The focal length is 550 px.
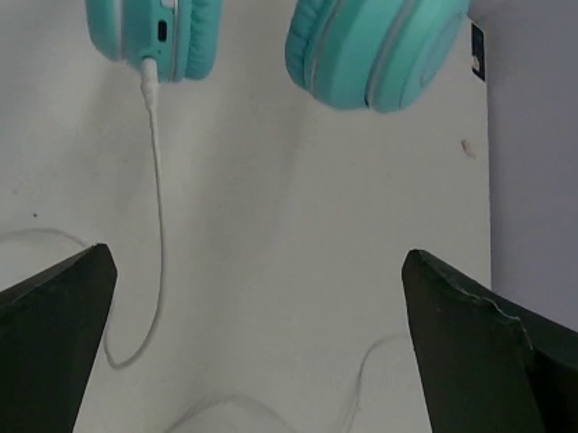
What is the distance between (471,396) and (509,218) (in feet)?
2.292

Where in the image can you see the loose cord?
(157, 208)

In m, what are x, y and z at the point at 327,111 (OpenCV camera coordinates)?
(0.043, -0.117, 0.608)

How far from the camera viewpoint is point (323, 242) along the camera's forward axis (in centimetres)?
54.8

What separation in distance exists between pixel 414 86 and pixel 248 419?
1.049 feet

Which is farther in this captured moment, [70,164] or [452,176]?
[452,176]

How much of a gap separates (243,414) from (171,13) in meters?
0.335

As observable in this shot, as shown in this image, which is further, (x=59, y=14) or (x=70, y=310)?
(x=59, y=14)

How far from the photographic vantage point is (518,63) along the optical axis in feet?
2.740

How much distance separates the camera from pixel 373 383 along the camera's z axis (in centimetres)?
53.8

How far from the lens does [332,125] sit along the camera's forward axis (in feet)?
1.988

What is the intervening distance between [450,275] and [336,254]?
0.431 metres

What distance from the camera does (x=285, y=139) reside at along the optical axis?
0.556 meters

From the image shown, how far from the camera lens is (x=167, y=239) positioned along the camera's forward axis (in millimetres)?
443

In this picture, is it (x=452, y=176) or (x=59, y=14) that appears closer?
(x=59, y=14)

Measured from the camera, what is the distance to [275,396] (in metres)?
0.465

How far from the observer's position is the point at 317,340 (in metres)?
0.509

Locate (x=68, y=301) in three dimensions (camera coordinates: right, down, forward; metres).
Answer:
(-0.049, 0.019, 0.120)
